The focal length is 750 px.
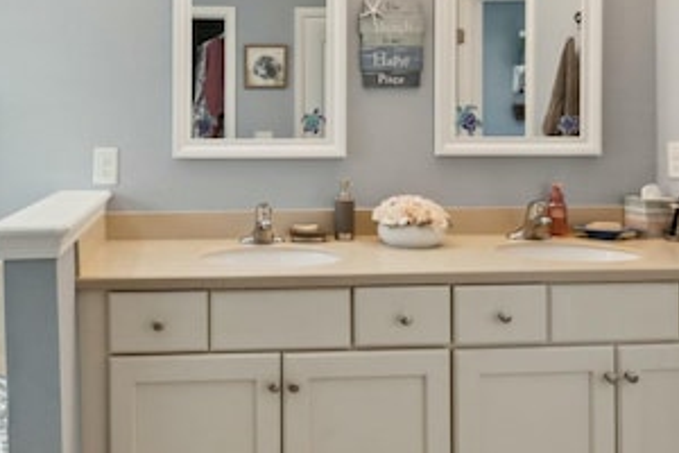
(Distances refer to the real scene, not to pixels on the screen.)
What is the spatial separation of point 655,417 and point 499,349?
18.5 inches

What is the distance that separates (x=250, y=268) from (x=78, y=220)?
61 centimetres

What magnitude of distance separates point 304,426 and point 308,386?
0.11 metres

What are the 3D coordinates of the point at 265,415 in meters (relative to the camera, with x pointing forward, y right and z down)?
(2.01, -0.20, 0.48)

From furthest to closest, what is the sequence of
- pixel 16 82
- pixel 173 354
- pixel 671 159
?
1. pixel 671 159
2. pixel 16 82
3. pixel 173 354

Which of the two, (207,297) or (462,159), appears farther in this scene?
(462,159)

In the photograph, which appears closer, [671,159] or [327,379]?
[327,379]

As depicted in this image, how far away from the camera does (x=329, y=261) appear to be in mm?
2268

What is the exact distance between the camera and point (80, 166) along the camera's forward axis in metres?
2.42

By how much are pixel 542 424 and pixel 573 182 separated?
95cm

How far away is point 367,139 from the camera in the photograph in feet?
8.60

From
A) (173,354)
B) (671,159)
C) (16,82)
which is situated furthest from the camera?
(671,159)

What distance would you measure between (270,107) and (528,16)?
37.6 inches

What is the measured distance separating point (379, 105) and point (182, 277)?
3.39 ft

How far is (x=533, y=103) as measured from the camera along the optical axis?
2.71 meters

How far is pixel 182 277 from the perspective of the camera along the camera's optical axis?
193cm

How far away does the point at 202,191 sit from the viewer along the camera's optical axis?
252 cm

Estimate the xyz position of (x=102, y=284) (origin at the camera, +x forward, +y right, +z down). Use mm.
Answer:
(1880, -605, 147)

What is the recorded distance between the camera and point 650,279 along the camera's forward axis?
2.21 meters

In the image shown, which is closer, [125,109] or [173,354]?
[173,354]

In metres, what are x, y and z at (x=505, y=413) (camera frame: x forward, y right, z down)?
(2.16, 0.42, 0.48)

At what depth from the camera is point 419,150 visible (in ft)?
8.74

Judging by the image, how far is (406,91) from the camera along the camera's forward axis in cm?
262
